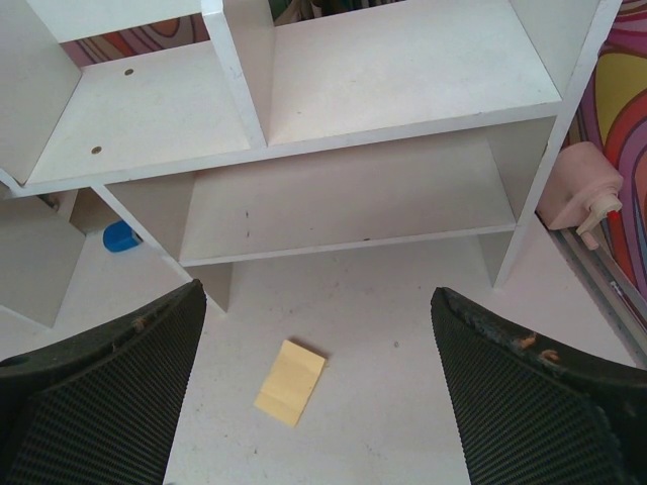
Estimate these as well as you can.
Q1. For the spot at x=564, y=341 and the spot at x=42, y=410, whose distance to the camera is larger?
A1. spot at x=564, y=341

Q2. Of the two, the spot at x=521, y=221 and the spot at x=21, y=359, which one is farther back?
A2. spot at x=521, y=221

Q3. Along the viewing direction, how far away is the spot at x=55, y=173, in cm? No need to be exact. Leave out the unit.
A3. 29

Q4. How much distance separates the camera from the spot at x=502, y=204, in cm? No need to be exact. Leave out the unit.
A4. 35

